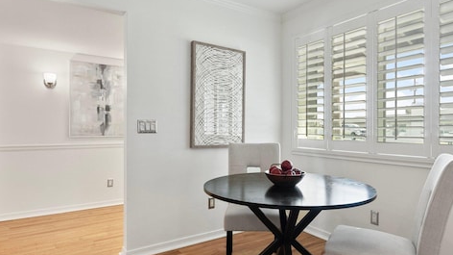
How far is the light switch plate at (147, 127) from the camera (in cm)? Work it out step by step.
Endpoints: (136, 126), (157, 126)
Physical size ≈ 18.3 cm
Apparent size = 157 - 136 = 21 px
Focal length ≈ 290 px
Distance = focal length × physical size / apparent size = 290 × 18.3 / 21 = 252.7 cm
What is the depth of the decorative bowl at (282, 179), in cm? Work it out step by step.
Endpoints: (265, 175), (305, 175)
Physical size ≈ 24.5 cm
Apparent size = 305 - 265 = 40 px
Distance = focal length × physical size / apparent size = 290 × 24.5 / 40 = 177.6 cm
